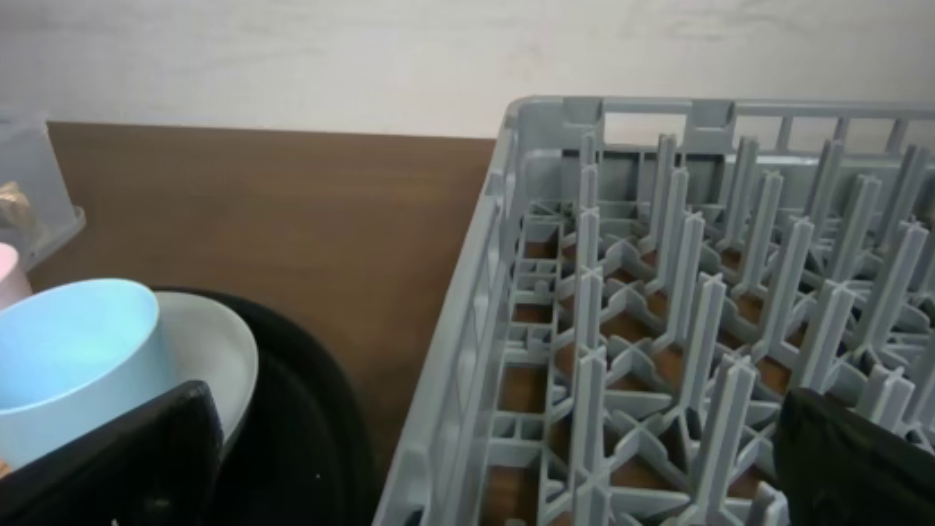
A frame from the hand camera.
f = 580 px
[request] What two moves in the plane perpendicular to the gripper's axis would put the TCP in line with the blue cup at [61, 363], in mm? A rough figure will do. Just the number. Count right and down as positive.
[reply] (-201, 108)
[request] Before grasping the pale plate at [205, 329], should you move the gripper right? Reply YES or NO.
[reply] NO.
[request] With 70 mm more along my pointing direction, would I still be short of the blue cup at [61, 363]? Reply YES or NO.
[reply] YES.
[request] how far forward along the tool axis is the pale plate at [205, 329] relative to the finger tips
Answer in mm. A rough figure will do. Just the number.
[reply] 220
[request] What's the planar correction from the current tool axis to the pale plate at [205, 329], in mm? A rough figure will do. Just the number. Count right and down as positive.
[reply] (-179, 149)
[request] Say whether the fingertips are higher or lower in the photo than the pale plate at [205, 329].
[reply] Lower.
